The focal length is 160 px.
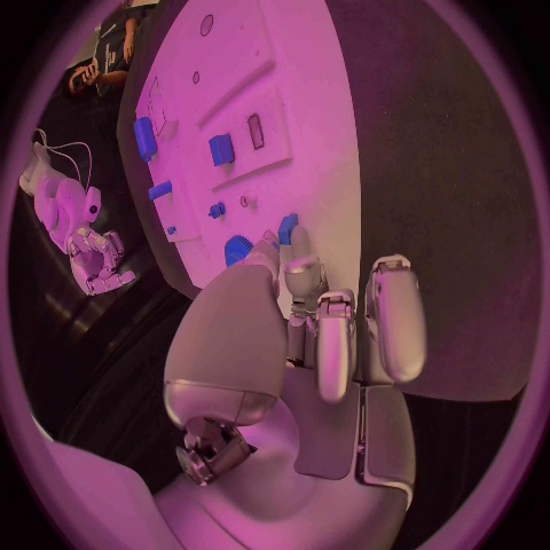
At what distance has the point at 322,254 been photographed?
0.146m

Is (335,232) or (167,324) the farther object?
(167,324)

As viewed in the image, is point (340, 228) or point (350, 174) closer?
point (350, 174)

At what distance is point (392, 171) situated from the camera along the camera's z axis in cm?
8.5

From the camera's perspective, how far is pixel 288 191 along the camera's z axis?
0.440 feet

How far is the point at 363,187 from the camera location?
0.331 ft

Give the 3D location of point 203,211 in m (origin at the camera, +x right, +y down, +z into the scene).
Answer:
(-0.112, -0.078, 0.211)

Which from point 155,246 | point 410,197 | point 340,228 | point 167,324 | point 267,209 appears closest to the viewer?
point 410,197

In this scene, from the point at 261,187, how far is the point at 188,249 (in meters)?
0.229

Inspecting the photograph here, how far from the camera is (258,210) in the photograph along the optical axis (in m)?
0.161

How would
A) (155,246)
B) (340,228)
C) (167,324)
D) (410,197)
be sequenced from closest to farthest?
(410,197) → (340,228) → (155,246) → (167,324)

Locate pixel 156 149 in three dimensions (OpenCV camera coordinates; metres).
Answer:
(-0.219, -0.183, 0.194)

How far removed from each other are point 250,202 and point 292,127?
77 millimetres

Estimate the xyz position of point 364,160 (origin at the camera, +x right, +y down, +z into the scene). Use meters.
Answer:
(0.064, -0.068, 0.092)

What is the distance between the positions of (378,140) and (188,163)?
22.7 cm

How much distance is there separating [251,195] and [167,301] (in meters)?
1.137

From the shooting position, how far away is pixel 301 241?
0.407 ft

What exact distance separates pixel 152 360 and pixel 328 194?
36.97 inches

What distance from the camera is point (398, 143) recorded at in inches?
2.91

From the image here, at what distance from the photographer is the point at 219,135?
0.115m

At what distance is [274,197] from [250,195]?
0.098 feet

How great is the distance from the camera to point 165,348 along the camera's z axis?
0.662m

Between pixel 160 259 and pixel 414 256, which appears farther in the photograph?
pixel 160 259
